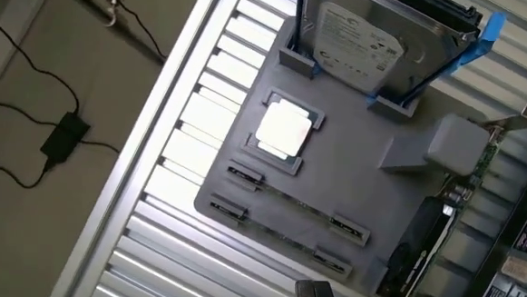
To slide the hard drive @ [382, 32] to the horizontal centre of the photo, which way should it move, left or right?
left
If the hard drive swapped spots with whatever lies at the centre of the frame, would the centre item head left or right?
right
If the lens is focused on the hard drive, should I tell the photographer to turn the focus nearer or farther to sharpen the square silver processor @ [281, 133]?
farther
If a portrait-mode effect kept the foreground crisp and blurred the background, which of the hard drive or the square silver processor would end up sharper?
the hard drive
